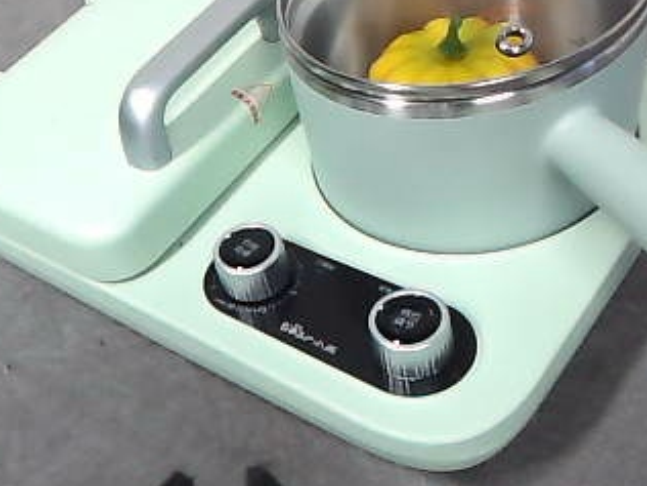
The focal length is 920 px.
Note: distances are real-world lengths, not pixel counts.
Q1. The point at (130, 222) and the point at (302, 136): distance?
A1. About 11.3 cm.

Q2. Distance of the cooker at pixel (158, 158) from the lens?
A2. About 44.4 cm.

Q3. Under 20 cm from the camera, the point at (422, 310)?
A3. No.

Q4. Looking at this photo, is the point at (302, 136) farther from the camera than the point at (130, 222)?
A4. Yes.

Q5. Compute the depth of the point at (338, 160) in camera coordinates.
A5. About 41.8 cm.

